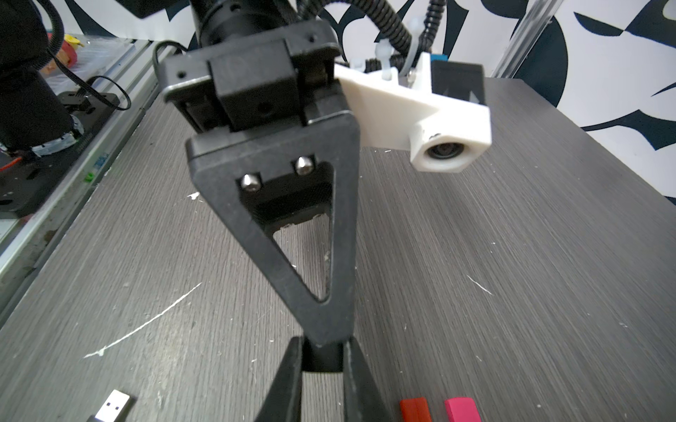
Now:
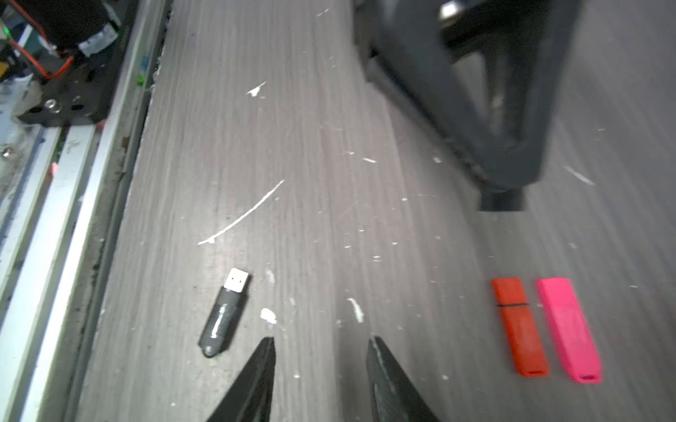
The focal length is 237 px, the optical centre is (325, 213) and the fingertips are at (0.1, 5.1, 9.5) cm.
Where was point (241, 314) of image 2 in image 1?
out of view
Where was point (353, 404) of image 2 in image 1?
out of view
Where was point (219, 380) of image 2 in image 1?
out of view
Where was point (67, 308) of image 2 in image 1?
out of view
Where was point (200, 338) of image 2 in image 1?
out of view
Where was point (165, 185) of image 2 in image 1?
[71, 285]
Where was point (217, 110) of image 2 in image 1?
[153, 210]
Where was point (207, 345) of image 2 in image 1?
out of view
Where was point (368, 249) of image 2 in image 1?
[273, 363]
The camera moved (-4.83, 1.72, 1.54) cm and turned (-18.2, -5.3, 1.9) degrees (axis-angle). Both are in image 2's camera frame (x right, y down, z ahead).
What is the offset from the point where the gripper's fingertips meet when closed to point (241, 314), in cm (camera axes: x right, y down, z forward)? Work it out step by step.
Same point in image 1: out of view, so can't triangulate
Depth by eye ≈ 16.3 cm
Right of the camera ≈ -5.8 cm
Down from the camera ≈ 6.5 cm
Offset = (right, down, depth) − fingertips = (-5.8, 6.5, 16.3) − (0.1, 5.1, 9.5) = (-5.9, 1.4, 6.8) cm
Between the fingers? no
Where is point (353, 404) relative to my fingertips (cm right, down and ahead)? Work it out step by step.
Same point in image 1: out of view, so can't triangulate
Depth by eye ≈ 14.4 cm
Right of the camera ≈ 1.7 cm
Down from the camera ≈ 10.9 cm
Offset = (right, down, depth) − fingertips = (1.7, 10.9, 14.4) − (0.1, 5.1, 9.5) = (1.6, 5.8, 4.9) cm
Between the fingers? no
